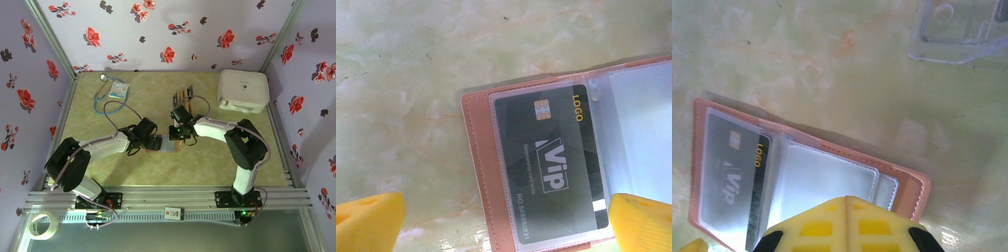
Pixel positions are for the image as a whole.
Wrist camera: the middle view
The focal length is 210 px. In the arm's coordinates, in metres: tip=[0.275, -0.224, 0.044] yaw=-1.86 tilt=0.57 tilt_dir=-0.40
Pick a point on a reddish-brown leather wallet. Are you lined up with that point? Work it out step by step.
Reddish-brown leather wallet: pixel (476, 173)
Spot straight below the gripper: (503, 178)
Offset right in the picture ~ -0.015 m
Offset up in the picture ~ 0.003 m
Picture right, in the arm's axes = (cos(yaw), sin(yaw)) = (cos(-1.86), sin(-1.86)) = (-0.285, -0.958)
Picture up, in the arm's axes = (-sin(yaw), cos(yaw)) = (0.958, -0.285)
Move = offset right * picture right + offset up * picture up = -0.015 * (-0.285, -0.958) + 0.003 * (0.958, -0.285) = (0.007, 0.014) m
Goal = tip + move = (0.275, -0.224) + (0.007, 0.014) = (0.282, -0.210) m
Distance to move = sqrt(0.007**2 + 0.014**2) = 0.016 m
Lined up (within 0.02 m)? 0.016 < 0.02, so yes
